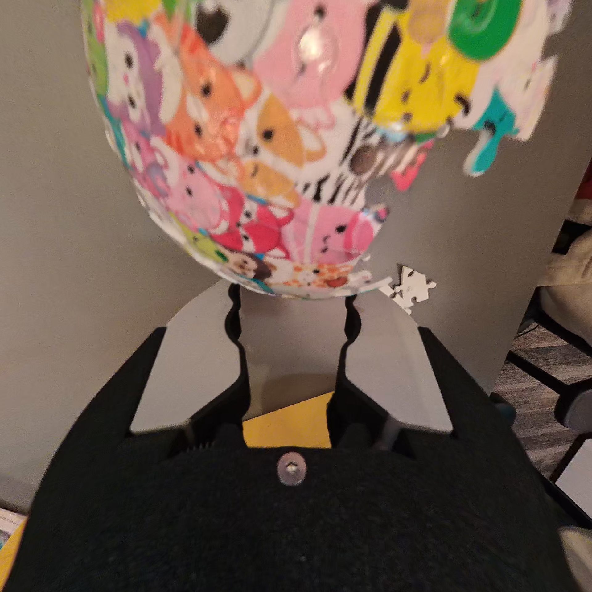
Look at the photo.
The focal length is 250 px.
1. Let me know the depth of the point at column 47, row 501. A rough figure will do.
2 in.
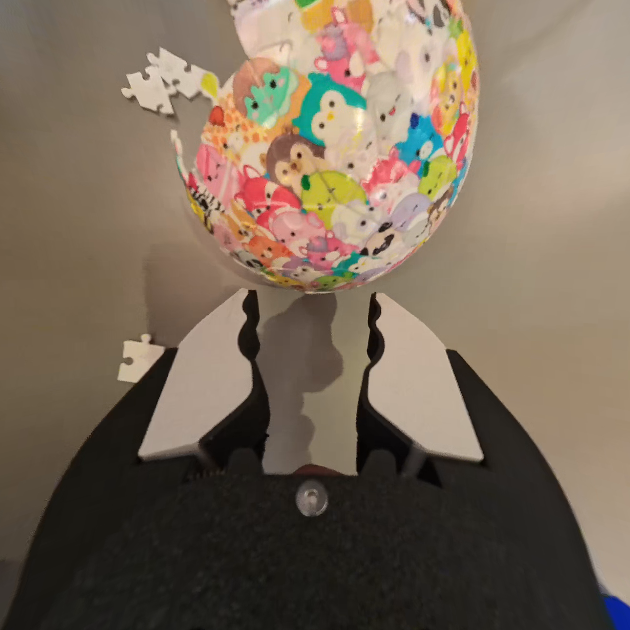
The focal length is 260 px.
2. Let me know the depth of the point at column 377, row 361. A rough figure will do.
3 in.
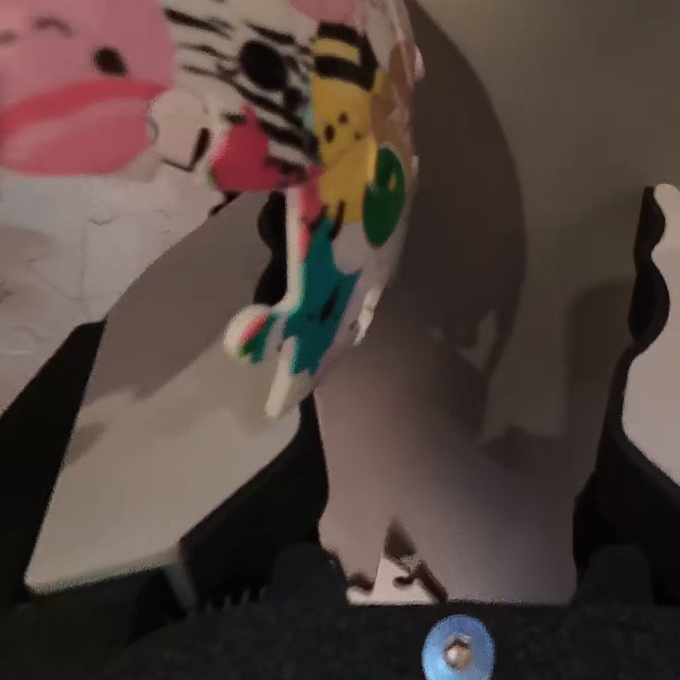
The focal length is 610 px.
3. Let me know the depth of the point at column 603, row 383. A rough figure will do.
6 in.
